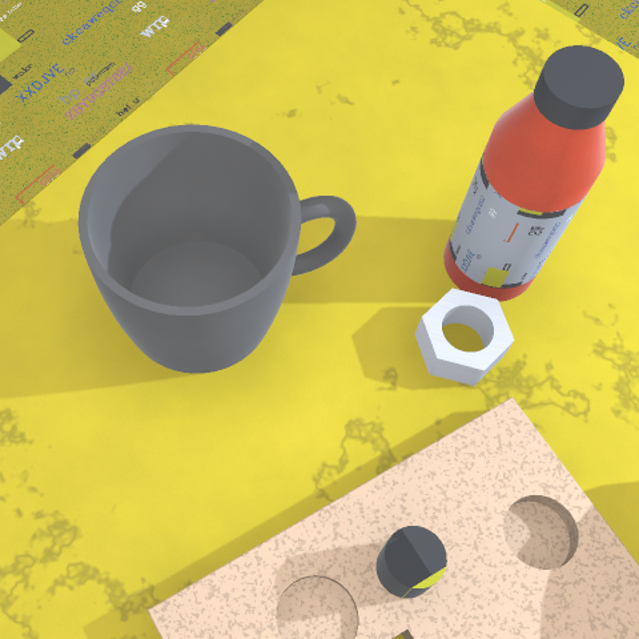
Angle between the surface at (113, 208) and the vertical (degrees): 4 degrees
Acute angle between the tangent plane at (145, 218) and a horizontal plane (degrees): 82 degrees
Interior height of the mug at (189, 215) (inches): 3.2 in
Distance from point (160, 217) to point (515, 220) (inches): 6.7 in
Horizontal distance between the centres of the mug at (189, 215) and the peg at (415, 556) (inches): 6.4 in
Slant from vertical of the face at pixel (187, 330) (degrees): 2 degrees
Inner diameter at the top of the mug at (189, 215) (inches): 3.4 in
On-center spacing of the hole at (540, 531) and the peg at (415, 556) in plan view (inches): 2.4 in
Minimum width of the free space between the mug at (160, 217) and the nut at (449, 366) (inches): 1.9 in
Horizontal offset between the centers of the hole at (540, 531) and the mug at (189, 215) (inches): 7.6 in
